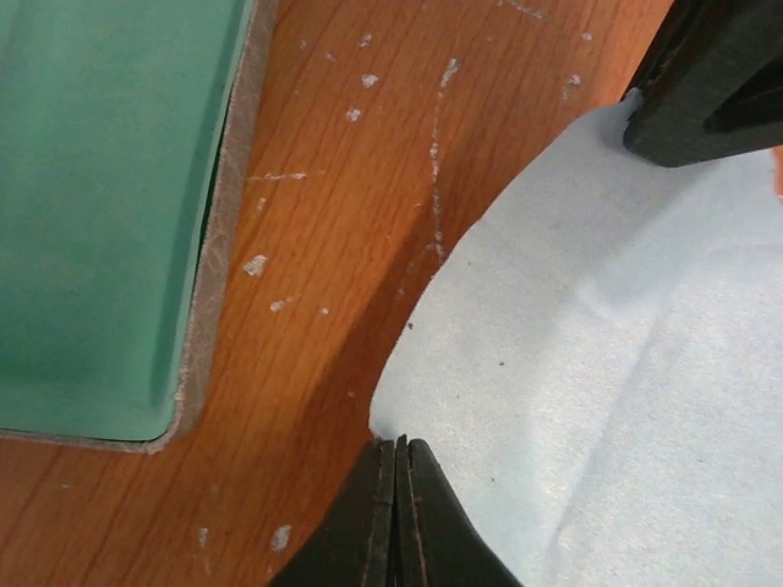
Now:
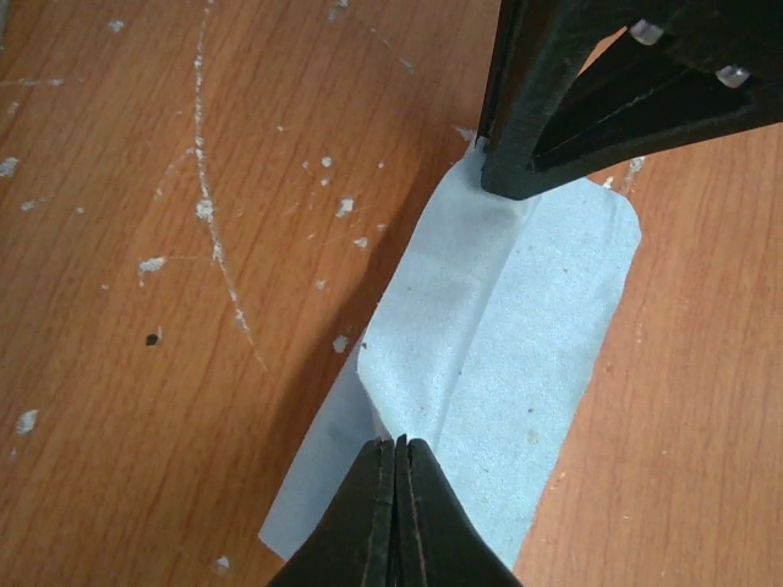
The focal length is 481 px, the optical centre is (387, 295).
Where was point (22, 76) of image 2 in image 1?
[269, 171]
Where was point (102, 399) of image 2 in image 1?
hidden
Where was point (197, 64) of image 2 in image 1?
[433, 152]
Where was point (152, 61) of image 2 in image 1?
[389, 151]
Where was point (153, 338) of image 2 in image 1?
hidden
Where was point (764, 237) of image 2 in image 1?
out of view
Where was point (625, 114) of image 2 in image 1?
moved
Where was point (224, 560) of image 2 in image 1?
out of view
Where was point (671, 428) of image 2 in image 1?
out of view
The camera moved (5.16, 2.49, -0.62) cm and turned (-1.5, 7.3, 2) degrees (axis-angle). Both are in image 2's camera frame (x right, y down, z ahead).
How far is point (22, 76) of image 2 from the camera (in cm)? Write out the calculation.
Same point in image 1: (269, 171)
Lens distortion: small
Without the rotation = (269, 171) rotated by (1.5, -7.3, -2) degrees = (196, 157)
Parallax in x = 196 − 22 = 174 px
Pixels from centre = 196 − 387 = -191 px
Depth = (focal length × move right − pixels from centre × move ahead) ÷ parallax = (481 × 5.16 − (-191) × (-0.62)) ÷ 174 = (2481.96 − 118.42) ÷ 174 = 2363.54 ÷ 174 = 13.6 cm
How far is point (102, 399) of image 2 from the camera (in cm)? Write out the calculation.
Same point in image 1: hidden, so can't triangulate
Depth by eye ≈ 12.2 cm
